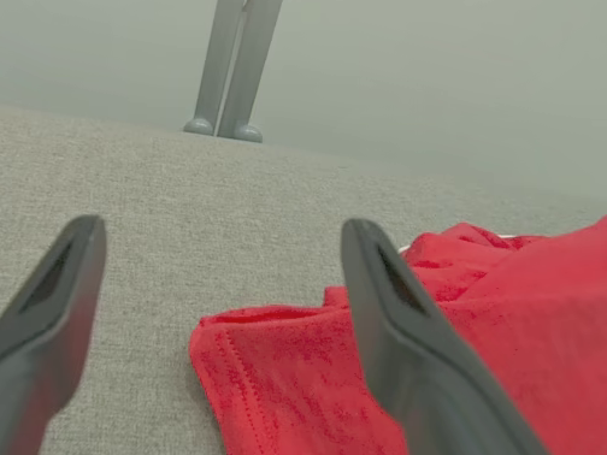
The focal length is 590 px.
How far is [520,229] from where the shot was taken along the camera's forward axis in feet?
1.466

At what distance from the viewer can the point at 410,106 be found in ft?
2.770

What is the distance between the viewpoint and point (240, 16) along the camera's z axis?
0.714 m

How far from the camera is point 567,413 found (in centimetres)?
22.4

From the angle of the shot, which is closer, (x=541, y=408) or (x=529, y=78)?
(x=541, y=408)

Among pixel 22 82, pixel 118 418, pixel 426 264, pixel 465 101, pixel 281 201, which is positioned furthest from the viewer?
pixel 465 101

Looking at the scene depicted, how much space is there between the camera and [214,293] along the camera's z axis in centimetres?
28.4

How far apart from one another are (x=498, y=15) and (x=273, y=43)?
11.62 inches

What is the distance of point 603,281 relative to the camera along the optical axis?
0.267 metres

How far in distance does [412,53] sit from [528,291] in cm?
62.1

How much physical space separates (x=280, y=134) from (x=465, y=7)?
285mm

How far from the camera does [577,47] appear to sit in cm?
85.9

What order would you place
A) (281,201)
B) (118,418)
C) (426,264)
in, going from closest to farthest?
(118,418) < (426,264) < (281,201)

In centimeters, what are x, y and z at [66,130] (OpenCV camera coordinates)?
(-16.4, -6.9, 39.2)

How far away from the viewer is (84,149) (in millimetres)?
372

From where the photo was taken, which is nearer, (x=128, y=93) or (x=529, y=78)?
(x=128, y=93)

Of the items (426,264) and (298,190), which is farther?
(298,190)

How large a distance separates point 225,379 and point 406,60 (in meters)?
0.671

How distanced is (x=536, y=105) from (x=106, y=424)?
83.5cm

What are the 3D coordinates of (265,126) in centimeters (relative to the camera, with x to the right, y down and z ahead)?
(-5.1, -14.1, 81.0)

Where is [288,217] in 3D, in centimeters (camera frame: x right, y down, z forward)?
(-0.9, -0.7, 36.4)

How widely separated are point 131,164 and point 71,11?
0.390 meters

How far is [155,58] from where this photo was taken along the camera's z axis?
2.341 ft
